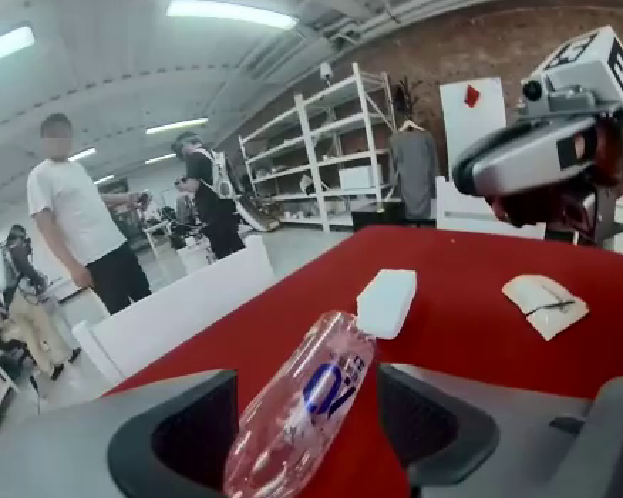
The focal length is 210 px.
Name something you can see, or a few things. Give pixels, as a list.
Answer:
- crumpled paper (545,302)

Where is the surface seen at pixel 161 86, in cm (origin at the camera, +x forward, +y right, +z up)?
(241.0, -221.8, 248.6)

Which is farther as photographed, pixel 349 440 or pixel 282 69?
pixel 282 69

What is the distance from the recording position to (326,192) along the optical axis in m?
3.00

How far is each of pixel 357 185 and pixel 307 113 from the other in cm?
154.2

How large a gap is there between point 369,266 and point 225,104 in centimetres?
496.3

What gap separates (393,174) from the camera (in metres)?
2.25

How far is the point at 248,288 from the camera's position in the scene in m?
0.40

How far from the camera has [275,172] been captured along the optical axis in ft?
12.59

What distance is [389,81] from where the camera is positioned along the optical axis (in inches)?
88.27

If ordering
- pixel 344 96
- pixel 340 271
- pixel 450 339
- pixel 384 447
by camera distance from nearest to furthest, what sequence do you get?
pixel 384 447 → pixel 450 339 → pixel 340 271 → pixel 344 96

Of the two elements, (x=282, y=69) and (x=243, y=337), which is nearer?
(x=243, y=337)

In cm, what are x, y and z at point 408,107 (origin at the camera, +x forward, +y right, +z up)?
(194.4, 101.6, 150.1)

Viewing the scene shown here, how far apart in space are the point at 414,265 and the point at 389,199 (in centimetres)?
228.6

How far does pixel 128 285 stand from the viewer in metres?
1.16

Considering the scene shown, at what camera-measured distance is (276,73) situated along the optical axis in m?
2.83

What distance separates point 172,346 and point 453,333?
408 millimetres

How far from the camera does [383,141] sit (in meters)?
2.63
